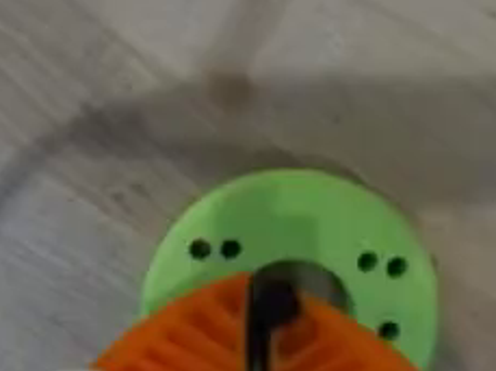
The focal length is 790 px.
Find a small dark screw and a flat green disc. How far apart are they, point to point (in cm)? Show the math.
Small dark screw: pixel (271, 298), depth ≈ 18.5 cm
Flat green disc: pixel (280, 215), depth ≈ 22.7 cm
Difference in the image plane ≈ 2.2 cm
Depth difference = 22.7 − 18.5 = 4.2 cm
Straight-line distance = √(difference in the image plane² + depth difference²) = √(2.2² + 4.2²) = 4.7 cm
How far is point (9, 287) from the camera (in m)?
0.244
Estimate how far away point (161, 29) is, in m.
0.232
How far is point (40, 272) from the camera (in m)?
0.244
